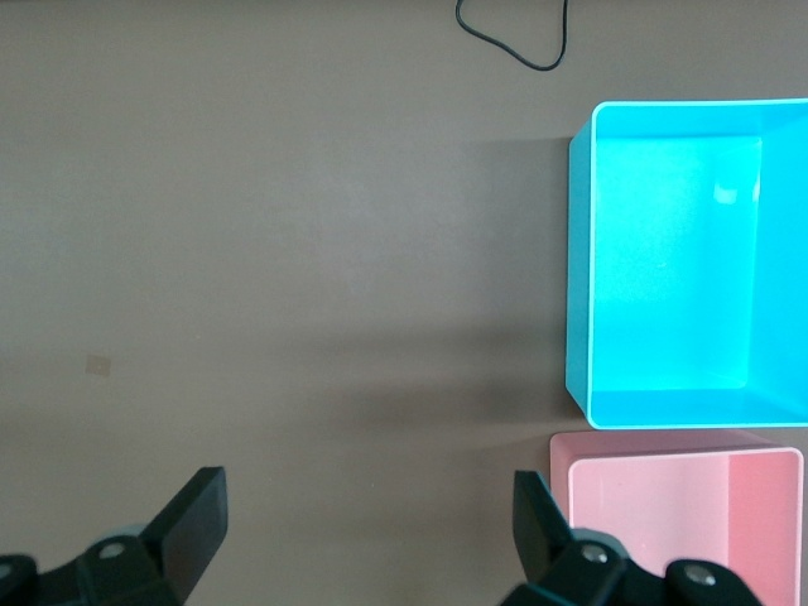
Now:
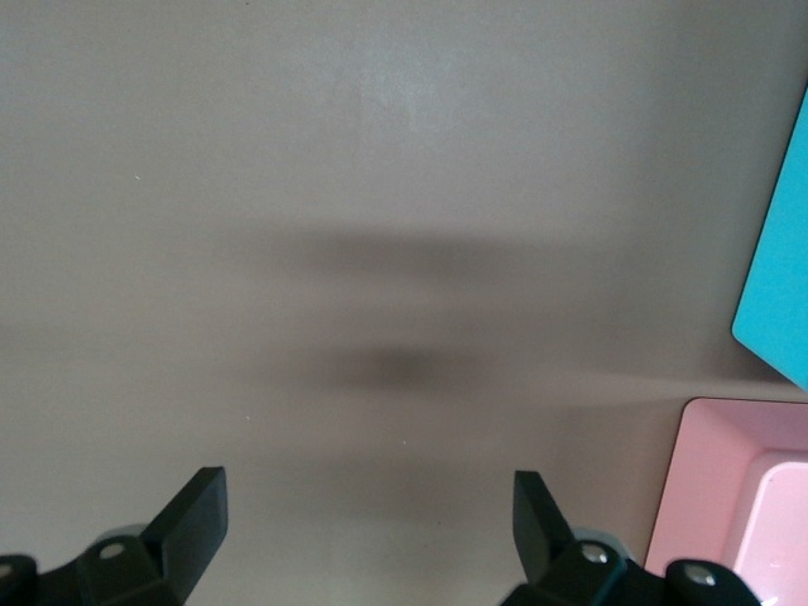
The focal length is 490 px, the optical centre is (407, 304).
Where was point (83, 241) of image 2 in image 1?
[169, 378]
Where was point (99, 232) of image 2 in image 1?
[178, 371]
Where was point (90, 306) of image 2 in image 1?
[173, 416]
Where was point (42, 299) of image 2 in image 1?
[144, 415]
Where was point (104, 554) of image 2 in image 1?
on the gripper
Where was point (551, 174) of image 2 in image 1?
[436, 308]
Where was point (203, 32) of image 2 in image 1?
[234, 257]
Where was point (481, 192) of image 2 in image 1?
[397, 323]
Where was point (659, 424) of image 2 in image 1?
[537, 454]
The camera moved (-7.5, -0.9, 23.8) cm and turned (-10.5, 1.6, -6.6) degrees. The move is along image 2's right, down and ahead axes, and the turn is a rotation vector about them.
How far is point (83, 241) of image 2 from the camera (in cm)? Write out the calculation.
Same point in image 1: (169, 378)
Lens distortion: small
Without the rotation = (169, 378) rotated by (10.5, -1.6, 6.6) degrees = (151, 259)
Parallax in x = 151 - 83 = 68 px
Pixels from centre = 151 - 407 = -256 px
Depth = (focal length * move right - pixels from centre * move ahead) / parallax = (490 * (-7.5) - (-256) * 23.8) / 68 = (-3675 - (-6092.8)) / 68 = 2417.8 / 68 = 35.6 cm
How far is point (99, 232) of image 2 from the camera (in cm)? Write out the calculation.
Same point in image 1: (178, 371)
Lens distortion: small
Without the rotation = (178, 371) rotated by (10.5, -1.6, 6.6) degrees = (161, 253)
Parallax in x = 161 - 99 = 62 px
Pixels from centre = 161 - 407 = -246 px
Depth = (focal length * move right - pixels from centre * move ahead) / parallax = (490 * (-7.5) - (-246) * 23.8) / 62 = (-3675 - (-5854.8)) / 62 = 2179.8 / 62 = 35.2 cm
